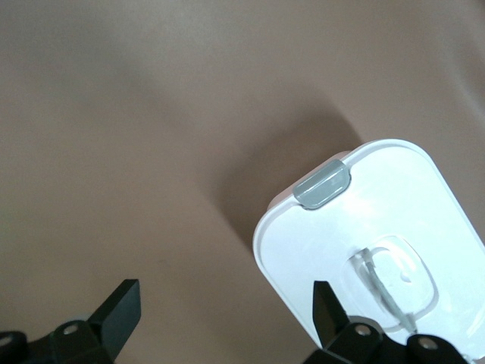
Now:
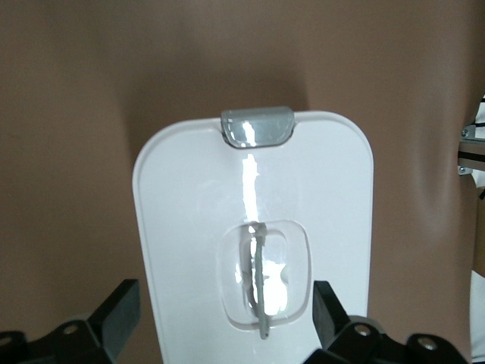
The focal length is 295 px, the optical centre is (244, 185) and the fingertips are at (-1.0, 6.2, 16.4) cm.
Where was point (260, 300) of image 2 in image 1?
[393, 305]
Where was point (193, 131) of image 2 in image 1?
[280, 215]
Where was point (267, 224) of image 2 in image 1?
[369, 247]
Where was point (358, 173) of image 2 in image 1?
[422, 174]
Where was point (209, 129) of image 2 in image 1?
[290, 207]
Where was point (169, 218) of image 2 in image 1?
[295, 278]
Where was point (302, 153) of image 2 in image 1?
[366, 185]
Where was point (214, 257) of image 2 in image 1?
[342, 289]
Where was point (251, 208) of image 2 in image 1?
[350, 243]
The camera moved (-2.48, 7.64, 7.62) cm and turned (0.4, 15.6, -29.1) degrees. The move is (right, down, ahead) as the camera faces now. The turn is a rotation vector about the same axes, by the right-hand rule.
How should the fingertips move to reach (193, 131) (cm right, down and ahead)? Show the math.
Match in image 1: (280, 215)
Lens distortion: small
Without the rotation = (280, 215) rotated by (-0.4, -15.6, 29.1) degrees = (183, 211)
Parallax in y = 211 - 131 = 80 px
Pixels from centre = 211 - 185 = 26 px
Depth = (focal length * move down - pixels from centre * move ahead) / parallax = (295 * 7.64 - 26 * 7.62) / 80 = (2253.8 - 198.12) / 80 = 2055.68 / 80 = 25.7 cm
Right of the camera = (x - centre x) * depth / focal length = (193 - 244) * 25.7 / 295 = -4.4 cm
Down from the camera = (y - centre y) * depth / focal length = (131 - 185) * 25.7 / 295 = -4.7 cm
Offset = (right, down, depth) - fingertips = (-4.4, -4.7, 25.7) - (-1.0, 6.2, 16.4) = (-3.4, -10.9, 9.3) cm
Would the fingertips close on that exact spot? no
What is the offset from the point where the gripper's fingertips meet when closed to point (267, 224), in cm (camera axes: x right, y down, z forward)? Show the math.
Match in image 1: (369, 247)
Lens distortion: small
Without the rotation = (369, 247) rotated by (-0.4, -15.6, 29.1) degrees = (243, 276)
Parallax in y = 276 - 224 = 52 px
Pixels from centre = 276 - 185 = 91 px
Depth = (focal length * move down - pixels from centre * move ahead) / parallax = (295 * 7.64 - 91 * 7.62) / 52 = (2253.8 - 693.42) / 52 = 1560.38 / 52 = 30.0 cm
Right of the camera = (x - centre x) * depth / focal length = (267 - 244) * 30.0 / 295 = 2.3 cm
Down from the camera = (y - centre y) * depth / focal length = (224 - 185) * 30.0 / 295 = 4.0 cm
Offset = (right, down, depth) - fingertips = (2.3, 4.0, 30.0) - (-1.0, 6.2, 16.4) = (3.3, -2.2, 13.6) cm
Would the fingertips close on that exact spot? no
